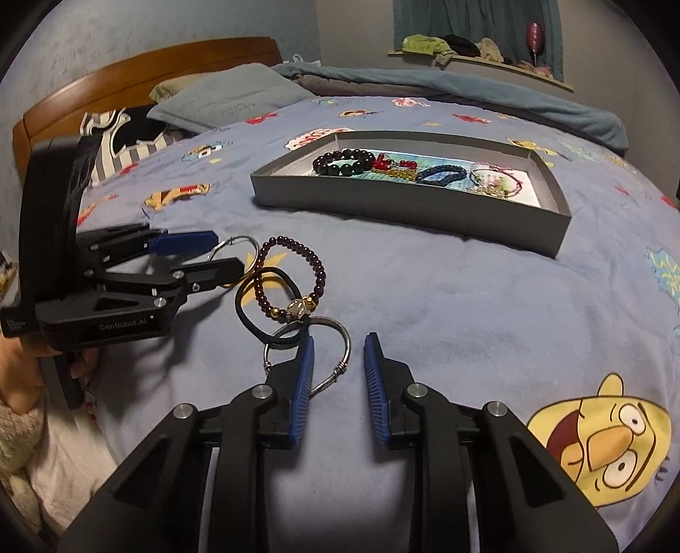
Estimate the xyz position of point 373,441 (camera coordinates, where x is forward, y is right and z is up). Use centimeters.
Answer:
(9.0, 1.5, -6.5)

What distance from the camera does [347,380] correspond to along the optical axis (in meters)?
0.112

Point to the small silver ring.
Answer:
(347,343)

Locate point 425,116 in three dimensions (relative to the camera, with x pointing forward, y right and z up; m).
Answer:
(0.597, 0.247, 0.453)

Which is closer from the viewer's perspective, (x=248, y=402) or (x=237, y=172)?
(x=248, y=402)

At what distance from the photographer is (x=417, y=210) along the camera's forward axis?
0.184 meters

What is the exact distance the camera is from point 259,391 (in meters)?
0.079

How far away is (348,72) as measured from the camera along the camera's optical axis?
3.273 feet

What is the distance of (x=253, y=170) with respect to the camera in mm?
352

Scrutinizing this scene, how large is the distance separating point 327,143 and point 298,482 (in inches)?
15.60

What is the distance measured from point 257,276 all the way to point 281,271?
0.020 meters

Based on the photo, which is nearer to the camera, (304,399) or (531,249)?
(304,399)

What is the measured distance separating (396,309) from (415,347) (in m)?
0.025

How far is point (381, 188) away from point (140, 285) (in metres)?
0.174

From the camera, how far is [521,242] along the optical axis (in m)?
0.152

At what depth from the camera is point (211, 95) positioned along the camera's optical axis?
2.406ft

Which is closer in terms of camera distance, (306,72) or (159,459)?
(159,459)

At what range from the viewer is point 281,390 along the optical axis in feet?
0.273
